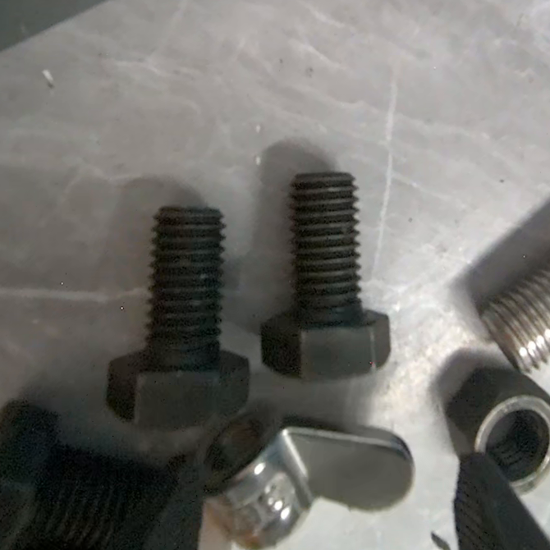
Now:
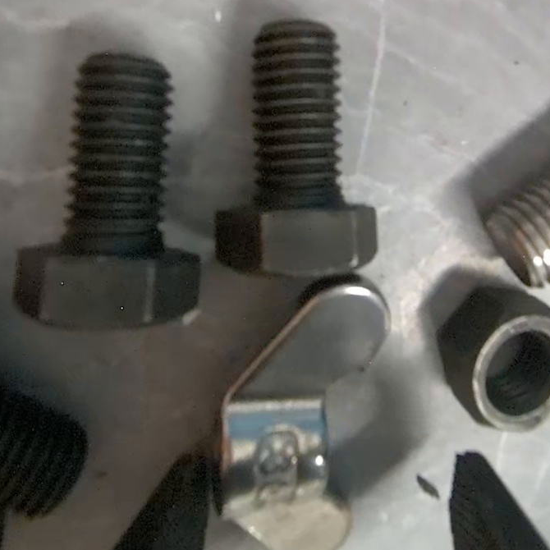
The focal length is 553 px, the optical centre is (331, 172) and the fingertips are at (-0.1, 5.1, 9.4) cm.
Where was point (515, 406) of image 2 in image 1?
[512, 473]
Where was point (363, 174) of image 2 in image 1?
[377, 279]
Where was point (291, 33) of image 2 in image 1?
[320, 183]
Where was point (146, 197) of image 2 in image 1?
[209, 318]
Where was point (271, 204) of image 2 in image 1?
[306, 321]
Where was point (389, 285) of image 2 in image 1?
[402, 370]
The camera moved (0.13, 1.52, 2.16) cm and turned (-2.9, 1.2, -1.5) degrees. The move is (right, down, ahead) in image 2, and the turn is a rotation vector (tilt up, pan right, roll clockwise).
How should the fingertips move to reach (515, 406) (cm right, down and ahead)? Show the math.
Match in image 1: (512, 473)
Lens distortion: small, but non-square pixels can throw off triangulation
Depth by eye ~ 9.9 cm
Right of the camera ~ 3.3 cm
Down from the camera ~ 3.9 cm
Offset = (right, down, depth) - fingertips = (3.3, 3.9, 9.9) - (-0.1, 5.1, 9.4) = (3.4, -1.2, 0.5) cm
If I closed now, would that point be between the fingertips? maybe
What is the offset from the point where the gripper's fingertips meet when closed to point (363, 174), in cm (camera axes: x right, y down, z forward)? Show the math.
Match in image 1: (377, 279)
Lens distortion: small, but non-square pixels can throw off triangulation
Depth by eye ~ 9.7 cm
Right of the camera = (x - centre x) * depth / focal length = (363 - 331) * 9.7 / 553 = 0.6 cm
Down from the camera = (y - centre y) * depth / focal length = (174 - 172) * 9.7 / 553 = 0.0 cm
Offset = (right, down, depth) - fingertips = (0.6, 0.0, 9.7) - (-0.1, 5.1, 9.4) = (0.7, -5.1, 0.3) cm
If I closed now, would that point be between the fingertips? no
